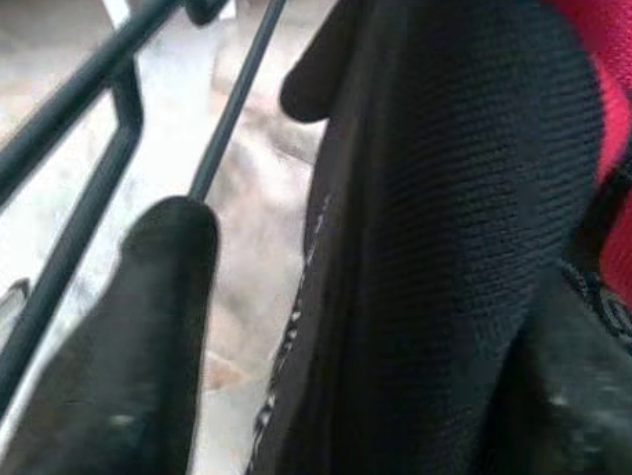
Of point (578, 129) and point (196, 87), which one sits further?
point (196, 87)

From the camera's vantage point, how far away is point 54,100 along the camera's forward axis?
4.10 inches

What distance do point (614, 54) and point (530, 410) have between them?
0.151 ft

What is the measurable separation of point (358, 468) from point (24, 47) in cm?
107.4

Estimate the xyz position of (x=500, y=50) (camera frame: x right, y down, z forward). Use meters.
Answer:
(0.019, -0.019, 0.057)

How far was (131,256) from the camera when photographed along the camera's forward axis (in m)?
0.089

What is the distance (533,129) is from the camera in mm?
56

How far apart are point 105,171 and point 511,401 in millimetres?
122

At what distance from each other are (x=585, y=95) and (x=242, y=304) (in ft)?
2.493

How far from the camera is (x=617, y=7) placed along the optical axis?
71mm

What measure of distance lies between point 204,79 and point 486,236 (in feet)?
3.005

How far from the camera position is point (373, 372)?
0.206 ft

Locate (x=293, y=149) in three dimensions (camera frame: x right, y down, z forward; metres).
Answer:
(-0.036, -0.139, 0.876)

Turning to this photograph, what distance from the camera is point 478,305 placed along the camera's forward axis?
0.058 meters

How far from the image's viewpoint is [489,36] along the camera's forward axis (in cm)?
6.2

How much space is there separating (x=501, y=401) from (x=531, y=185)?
2.6 cm

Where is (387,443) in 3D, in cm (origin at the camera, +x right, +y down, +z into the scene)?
(0.8, 2.2, 6.3)

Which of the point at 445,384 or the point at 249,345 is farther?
the point at 249,345

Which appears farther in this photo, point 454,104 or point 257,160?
point 257,160

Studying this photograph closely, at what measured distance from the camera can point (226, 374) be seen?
30.26 inches

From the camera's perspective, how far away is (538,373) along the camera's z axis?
0.062 m
